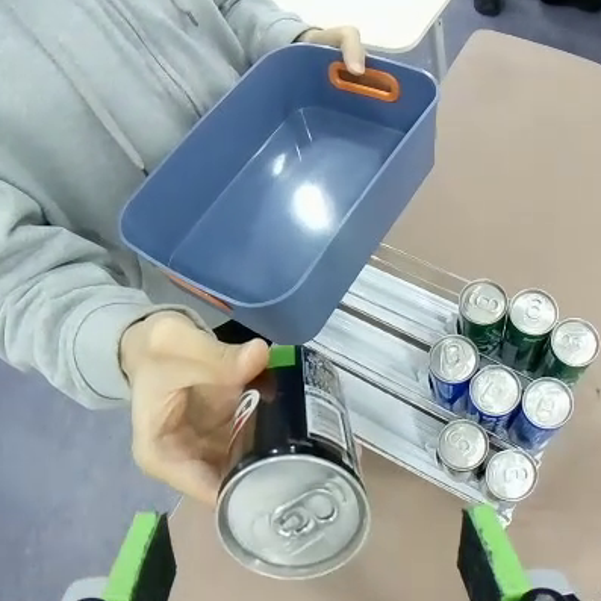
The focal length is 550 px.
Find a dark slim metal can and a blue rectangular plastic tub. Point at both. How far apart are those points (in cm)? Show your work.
Dark slim metal can: pixel (482, 298), depth ≈ 55.1 cm
Blue rectangular plastic tub: pixel (279, 194), depth ≈ 54.2 cm
Difference in the image plane ≈ 23.6 cm
Depth difference = 55.1 − 54.2 = 0.9 cm
Distance = √(difference in the image plane² + depth difference²) = √(23.6² + 0.9²) = 23.6 cm
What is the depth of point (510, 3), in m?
2.070
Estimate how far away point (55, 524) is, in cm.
170.9
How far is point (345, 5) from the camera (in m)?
0.966
